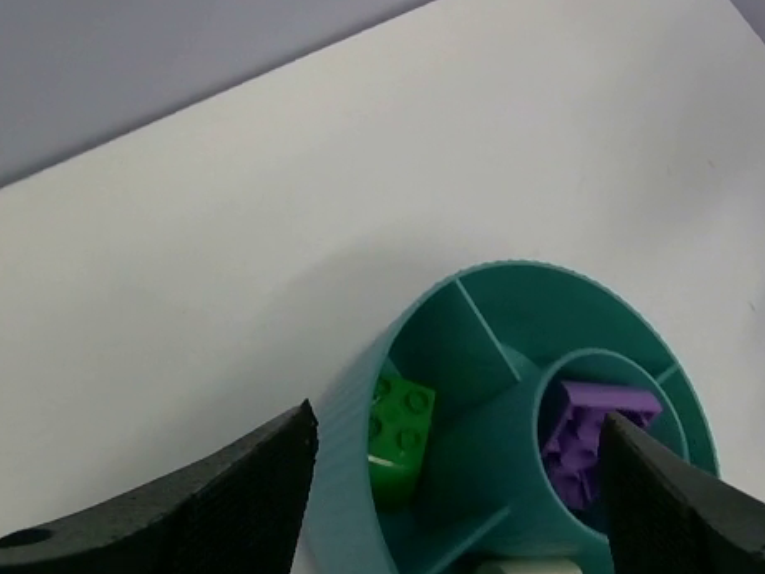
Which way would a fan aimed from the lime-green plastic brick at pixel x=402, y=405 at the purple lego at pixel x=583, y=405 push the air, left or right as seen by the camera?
right
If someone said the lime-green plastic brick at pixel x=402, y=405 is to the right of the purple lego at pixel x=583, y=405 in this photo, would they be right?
no
